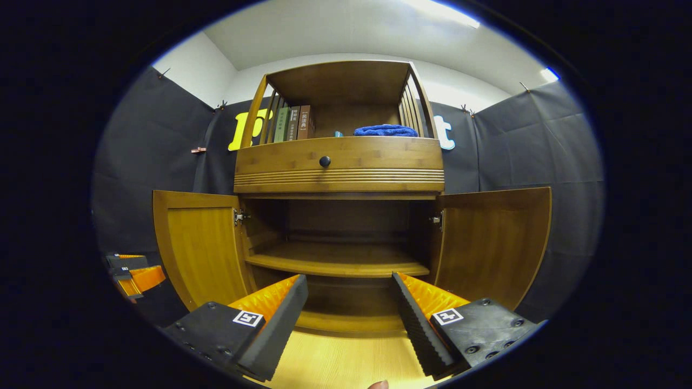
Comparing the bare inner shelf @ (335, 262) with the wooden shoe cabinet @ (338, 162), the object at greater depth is the bare inner shelf.
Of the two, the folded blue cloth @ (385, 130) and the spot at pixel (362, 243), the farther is the spot at pixel (362, 243).
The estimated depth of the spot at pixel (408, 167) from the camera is 37.2 centimeters.
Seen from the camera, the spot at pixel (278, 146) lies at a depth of 39.6 centimeters.
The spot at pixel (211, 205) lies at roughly 30.3 centimeters from the camera.
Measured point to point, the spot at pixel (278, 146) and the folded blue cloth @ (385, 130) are 30.8 centimeters apart.
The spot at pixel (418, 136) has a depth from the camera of 53.4 centimeters.
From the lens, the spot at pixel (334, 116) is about 77.6 centimeters away.
